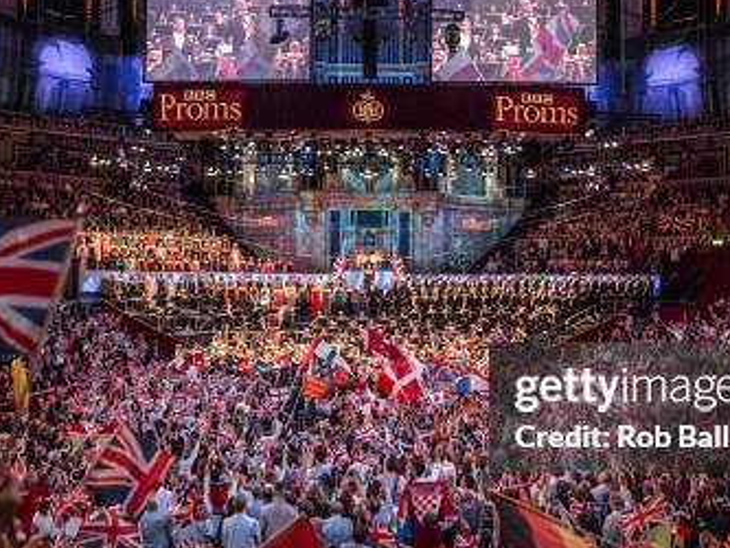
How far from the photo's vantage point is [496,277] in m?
37.5

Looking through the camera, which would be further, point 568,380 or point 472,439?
point 472,439

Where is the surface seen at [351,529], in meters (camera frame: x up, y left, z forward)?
(-2.67, 0.14, 11.12)

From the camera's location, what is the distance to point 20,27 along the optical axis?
46145 millimetres

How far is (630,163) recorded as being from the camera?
43623 mm

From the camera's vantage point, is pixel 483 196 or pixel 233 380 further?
pixel 483 196

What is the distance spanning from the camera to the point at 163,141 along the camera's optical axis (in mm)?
48040

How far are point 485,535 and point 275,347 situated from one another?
20.7 m

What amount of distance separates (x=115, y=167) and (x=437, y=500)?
34.6m

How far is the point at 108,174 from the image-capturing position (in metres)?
45.1

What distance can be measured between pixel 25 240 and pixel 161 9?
3211cm

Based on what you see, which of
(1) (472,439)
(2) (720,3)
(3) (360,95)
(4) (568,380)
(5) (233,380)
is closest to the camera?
(4) (568,380)

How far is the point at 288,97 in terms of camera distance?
111 feet

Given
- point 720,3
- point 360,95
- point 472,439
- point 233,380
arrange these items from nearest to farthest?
point 472,439 → point 233,380 → point 360,95 → point 720,3

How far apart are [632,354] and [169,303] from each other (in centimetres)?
2392

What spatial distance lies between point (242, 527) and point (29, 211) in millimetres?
31535

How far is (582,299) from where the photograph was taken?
36025 mm

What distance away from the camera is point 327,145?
129 ft

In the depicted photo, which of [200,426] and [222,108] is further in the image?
[222,108]

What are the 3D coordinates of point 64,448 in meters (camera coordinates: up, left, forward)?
(-2.69, 4.63, 16.37)

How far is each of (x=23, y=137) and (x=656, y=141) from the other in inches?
1068

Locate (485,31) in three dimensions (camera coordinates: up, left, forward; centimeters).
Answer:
(822, -409, 3578)

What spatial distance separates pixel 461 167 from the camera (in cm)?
4727
